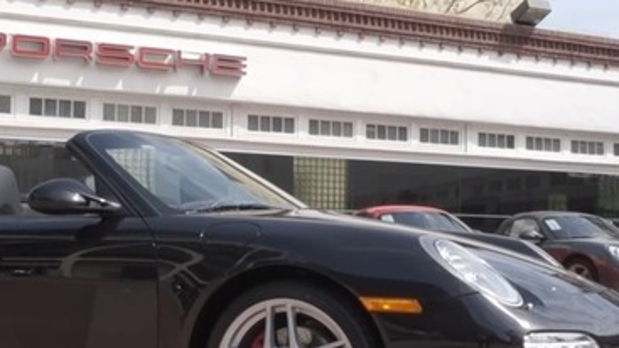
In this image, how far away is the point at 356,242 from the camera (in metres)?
3.49

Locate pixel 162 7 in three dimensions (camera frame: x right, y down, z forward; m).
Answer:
(-2.36, -2.67, 15.48)

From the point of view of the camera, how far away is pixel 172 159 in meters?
4.28

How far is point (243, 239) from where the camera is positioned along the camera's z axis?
3579 mm

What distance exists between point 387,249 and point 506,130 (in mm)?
15878

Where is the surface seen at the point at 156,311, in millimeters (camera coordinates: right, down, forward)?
(-587, 526, 3647)

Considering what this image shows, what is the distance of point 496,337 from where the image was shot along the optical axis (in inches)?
128

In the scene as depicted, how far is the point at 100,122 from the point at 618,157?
435 inches

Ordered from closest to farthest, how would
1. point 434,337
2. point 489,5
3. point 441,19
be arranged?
point 434,337 < point 441,19 < point 489,5

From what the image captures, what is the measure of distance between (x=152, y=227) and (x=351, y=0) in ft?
46.2

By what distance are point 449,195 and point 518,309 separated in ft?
48.4

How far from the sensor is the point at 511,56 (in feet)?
62.5

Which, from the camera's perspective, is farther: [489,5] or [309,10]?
[489,5]

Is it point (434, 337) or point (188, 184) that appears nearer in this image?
point (434, 337)

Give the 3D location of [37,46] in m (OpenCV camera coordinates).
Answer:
(-4.08, -1.91, 14.32)

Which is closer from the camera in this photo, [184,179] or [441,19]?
[184,179]

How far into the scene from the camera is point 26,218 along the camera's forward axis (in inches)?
161

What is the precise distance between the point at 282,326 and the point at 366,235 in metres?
0.45

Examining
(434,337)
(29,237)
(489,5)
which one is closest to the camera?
(434,337)

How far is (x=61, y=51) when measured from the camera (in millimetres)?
14410

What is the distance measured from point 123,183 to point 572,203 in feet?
54.8

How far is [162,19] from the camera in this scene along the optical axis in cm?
1549

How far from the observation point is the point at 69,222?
394 cm
